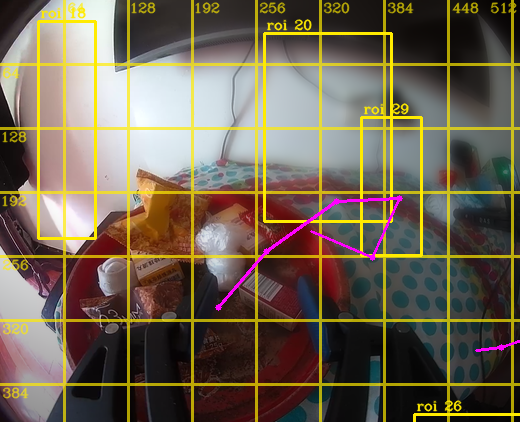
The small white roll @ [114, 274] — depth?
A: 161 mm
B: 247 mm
A: 161 mm
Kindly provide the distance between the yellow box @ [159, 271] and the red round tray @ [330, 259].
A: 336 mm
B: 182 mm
B: 182 mm
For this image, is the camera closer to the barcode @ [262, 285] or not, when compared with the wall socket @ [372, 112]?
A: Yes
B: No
A: Yes
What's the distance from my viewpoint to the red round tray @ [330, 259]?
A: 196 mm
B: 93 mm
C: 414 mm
A: 196 mm
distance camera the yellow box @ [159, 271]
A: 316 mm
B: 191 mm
B: 191 mm
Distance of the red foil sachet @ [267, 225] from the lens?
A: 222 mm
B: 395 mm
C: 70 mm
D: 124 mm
A: 222 mm
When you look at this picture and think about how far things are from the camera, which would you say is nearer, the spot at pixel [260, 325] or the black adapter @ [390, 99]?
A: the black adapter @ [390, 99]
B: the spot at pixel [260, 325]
B: the spot at pixel [260, 325]
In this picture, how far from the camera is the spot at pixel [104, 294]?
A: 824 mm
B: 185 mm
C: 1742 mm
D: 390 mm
B: 185 mm
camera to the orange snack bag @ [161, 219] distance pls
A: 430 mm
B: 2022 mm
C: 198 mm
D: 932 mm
C: 198 mm
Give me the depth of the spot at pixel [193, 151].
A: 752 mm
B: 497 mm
B: 497 mm
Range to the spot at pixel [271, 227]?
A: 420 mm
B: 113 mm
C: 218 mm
C: 218 mm
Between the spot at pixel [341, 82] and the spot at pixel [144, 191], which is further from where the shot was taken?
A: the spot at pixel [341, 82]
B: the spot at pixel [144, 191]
A: the spot at pixel [341, 82]
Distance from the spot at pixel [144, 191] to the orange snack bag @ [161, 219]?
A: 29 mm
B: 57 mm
B: 57 mm
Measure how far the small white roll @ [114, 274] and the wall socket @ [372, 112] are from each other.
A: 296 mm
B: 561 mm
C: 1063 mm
B: 561 mm
